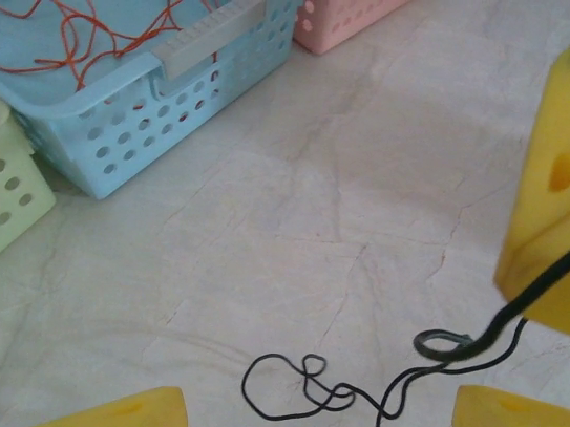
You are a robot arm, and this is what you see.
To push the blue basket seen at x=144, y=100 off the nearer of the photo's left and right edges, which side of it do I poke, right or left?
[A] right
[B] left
A
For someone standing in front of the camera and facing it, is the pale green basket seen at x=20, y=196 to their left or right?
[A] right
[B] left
A
